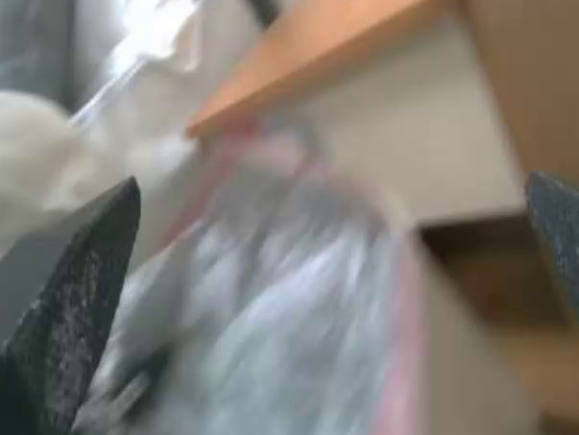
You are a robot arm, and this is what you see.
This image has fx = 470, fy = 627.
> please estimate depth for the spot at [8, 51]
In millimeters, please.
637 mm
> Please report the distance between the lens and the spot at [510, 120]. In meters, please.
0.354 m
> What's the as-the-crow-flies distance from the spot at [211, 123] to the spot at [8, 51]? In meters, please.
0.325 m
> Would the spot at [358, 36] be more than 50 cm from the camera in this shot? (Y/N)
N
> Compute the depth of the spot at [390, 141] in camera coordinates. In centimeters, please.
42.9 cm
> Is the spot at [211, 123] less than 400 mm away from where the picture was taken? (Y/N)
N
